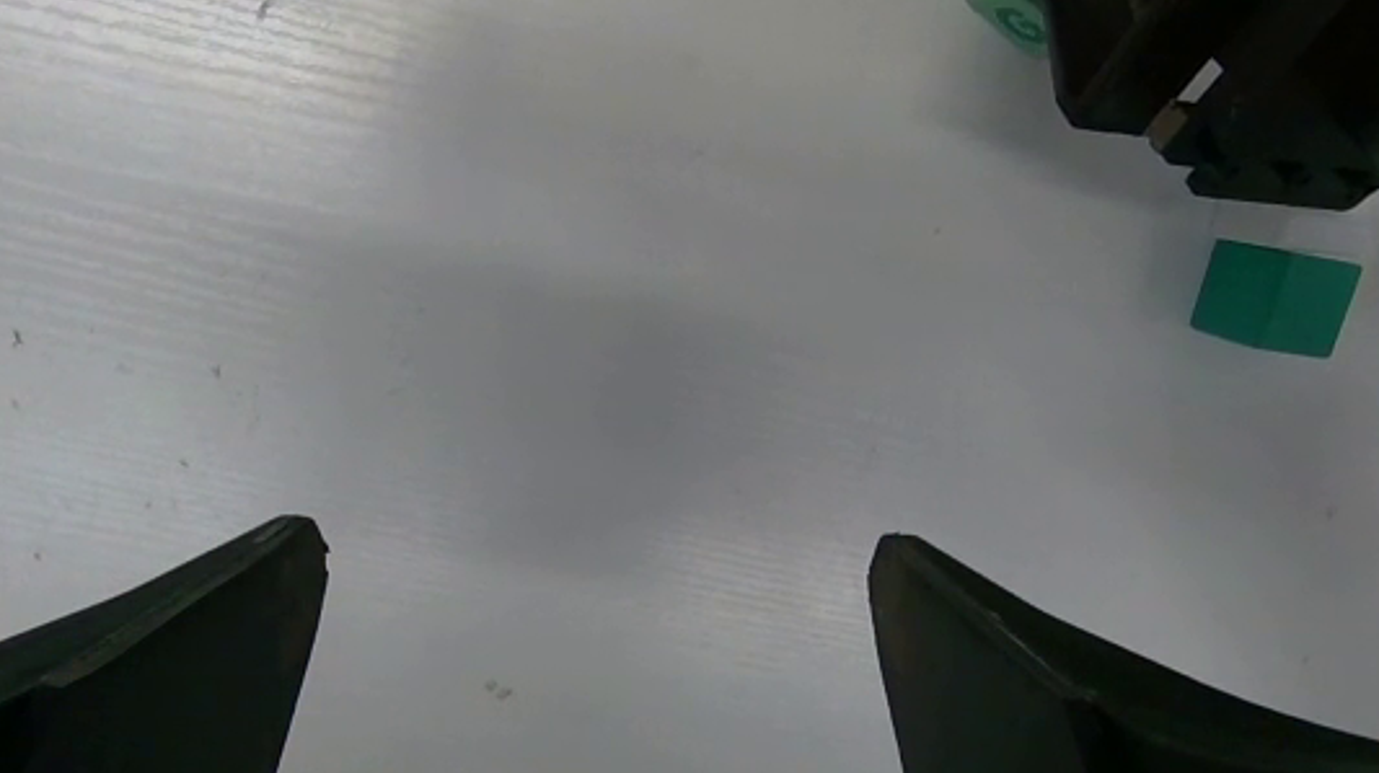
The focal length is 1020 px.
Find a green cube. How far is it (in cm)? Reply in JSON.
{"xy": [1266, 298], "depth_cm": 30.9}
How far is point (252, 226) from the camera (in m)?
0.271
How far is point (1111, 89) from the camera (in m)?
0.206
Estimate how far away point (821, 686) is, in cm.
35.1
